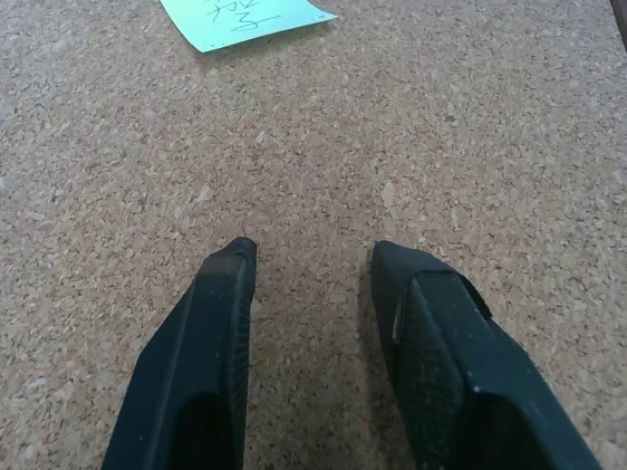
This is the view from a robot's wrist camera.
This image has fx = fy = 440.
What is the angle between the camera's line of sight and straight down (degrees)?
32°.
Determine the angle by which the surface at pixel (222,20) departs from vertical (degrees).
88°.
